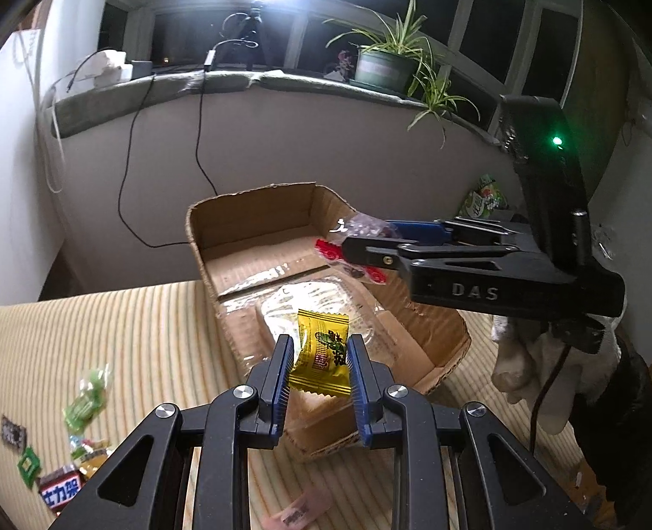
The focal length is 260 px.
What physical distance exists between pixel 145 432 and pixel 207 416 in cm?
2.1

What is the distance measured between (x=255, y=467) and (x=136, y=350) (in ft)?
0.456

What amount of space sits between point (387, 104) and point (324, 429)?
23.15 inches

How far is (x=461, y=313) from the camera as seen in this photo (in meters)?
0.294

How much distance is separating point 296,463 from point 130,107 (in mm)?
556

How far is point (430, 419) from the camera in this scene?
0.201 ft

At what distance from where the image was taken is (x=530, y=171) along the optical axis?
84 mm

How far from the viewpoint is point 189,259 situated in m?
0.557

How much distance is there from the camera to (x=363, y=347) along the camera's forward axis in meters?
0.106

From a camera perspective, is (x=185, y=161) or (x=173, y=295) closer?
(x=173, y=295)

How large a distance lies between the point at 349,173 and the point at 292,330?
0.478 metres

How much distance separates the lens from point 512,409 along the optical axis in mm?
199

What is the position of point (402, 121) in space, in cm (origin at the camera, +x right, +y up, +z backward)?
(18.0, 33.5, -52.3)

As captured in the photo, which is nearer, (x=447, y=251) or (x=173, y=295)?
(x=447, y=251)

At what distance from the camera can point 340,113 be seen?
0.471 m

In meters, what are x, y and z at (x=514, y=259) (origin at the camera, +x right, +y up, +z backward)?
(0.085, 0.003, -0.096)

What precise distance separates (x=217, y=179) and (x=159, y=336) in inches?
14.68

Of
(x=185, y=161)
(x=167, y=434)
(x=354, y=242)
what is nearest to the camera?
(x=167, y=434)

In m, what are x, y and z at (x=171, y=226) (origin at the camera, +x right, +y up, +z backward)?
(-0.331, 0.086, -0.485)

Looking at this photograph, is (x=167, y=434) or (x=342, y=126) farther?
(x=342, y=126)

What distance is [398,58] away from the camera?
437 millimetres

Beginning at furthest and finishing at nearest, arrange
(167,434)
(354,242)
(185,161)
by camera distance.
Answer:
1. (185,161)
2. (354,242)
3. (167,434)

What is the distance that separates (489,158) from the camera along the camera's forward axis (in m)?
0.683
